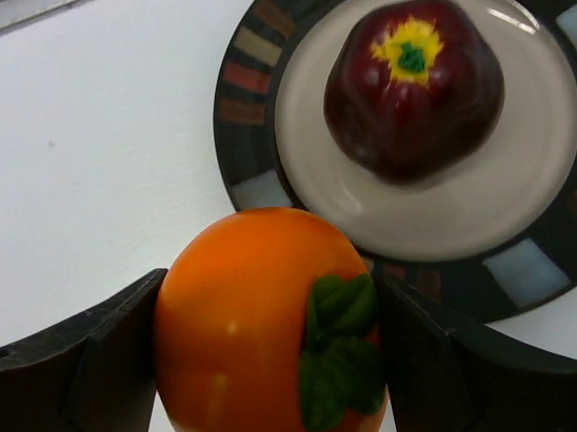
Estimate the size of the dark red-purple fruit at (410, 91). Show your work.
Real span ≈ 7.0 cm
Edges: (360, 21), (458, 159)
Span in pixels = √((458 - 360)² + (159 - 21)²) = 169 px
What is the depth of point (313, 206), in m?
0.23
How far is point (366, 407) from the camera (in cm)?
11.0
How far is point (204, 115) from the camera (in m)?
0.26
